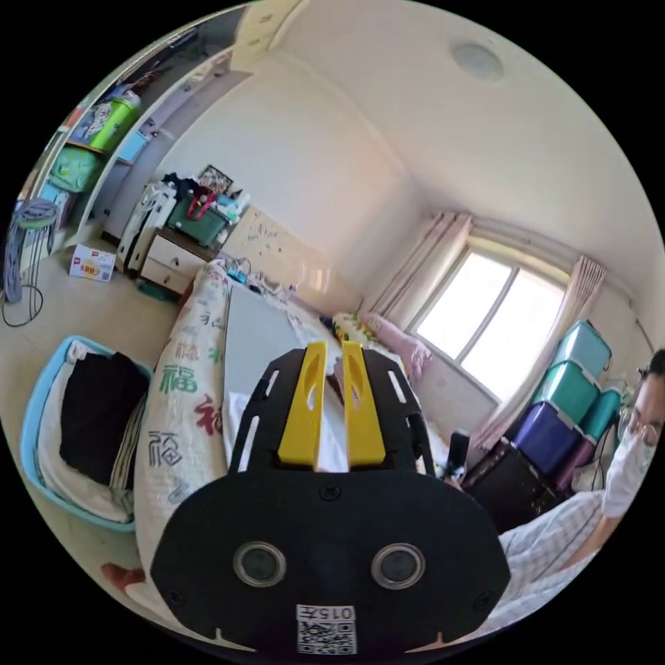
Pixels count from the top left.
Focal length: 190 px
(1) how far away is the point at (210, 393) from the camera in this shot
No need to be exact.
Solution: about 19 in
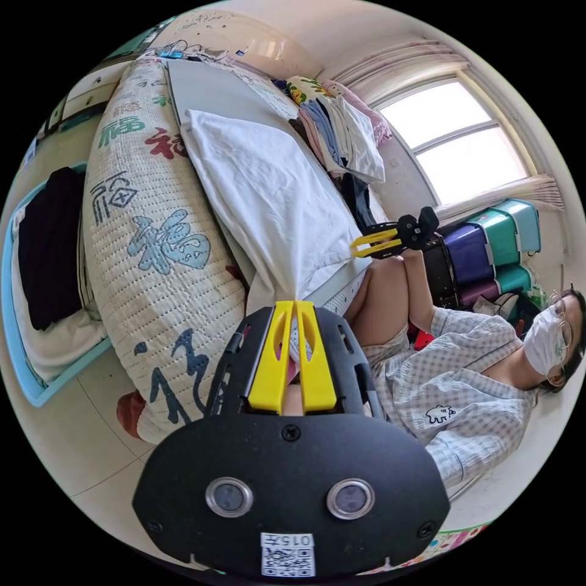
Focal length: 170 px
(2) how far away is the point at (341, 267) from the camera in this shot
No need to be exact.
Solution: about 16 in
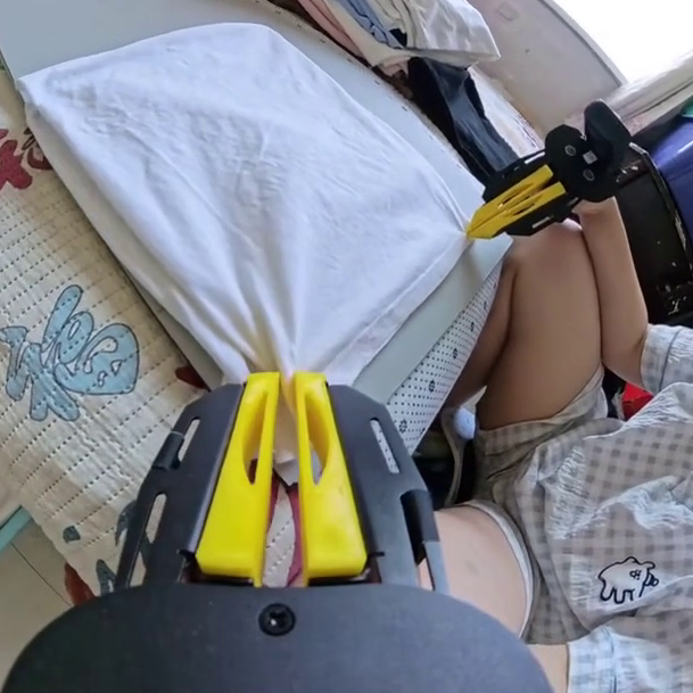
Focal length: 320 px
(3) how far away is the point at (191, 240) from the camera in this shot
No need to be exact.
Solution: about 8 in
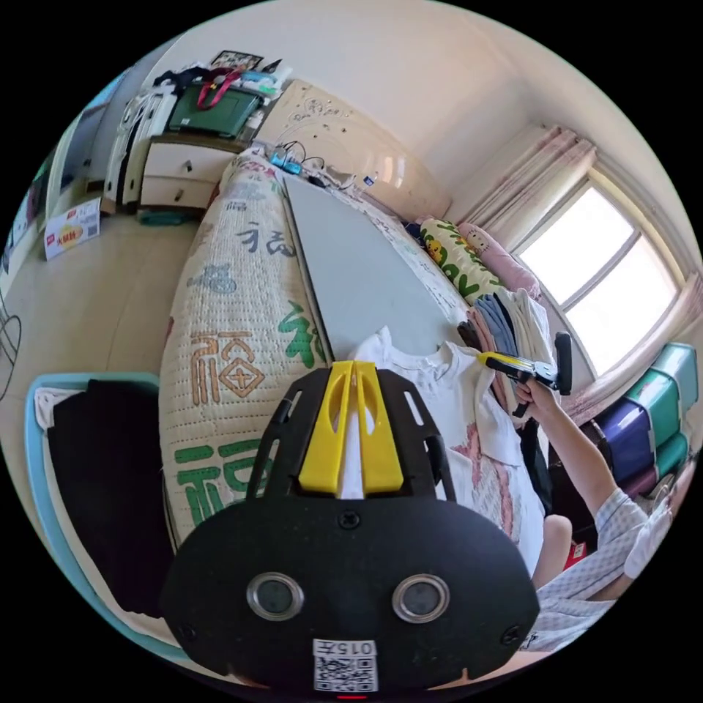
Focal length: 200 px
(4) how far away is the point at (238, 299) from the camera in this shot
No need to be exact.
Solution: about 10 in
